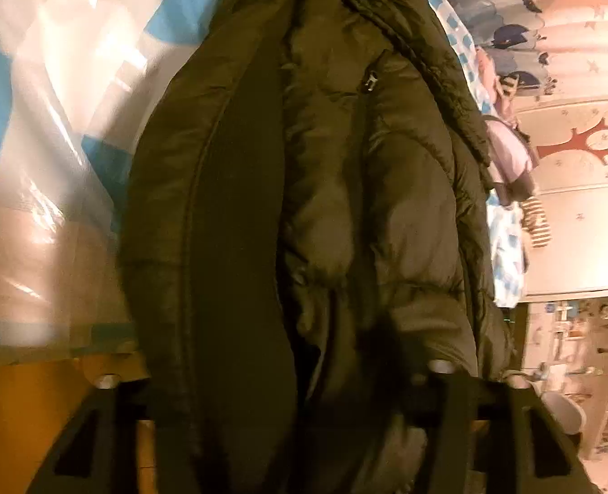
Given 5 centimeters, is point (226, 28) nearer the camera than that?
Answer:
No.
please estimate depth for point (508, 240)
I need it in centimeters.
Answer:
85.0 centimeters.
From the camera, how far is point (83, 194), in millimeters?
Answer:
84 millimeters.
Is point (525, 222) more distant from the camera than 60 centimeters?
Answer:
Yes.
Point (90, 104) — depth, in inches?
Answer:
3.1 inches.
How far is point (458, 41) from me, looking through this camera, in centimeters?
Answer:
63.0 centimeters.
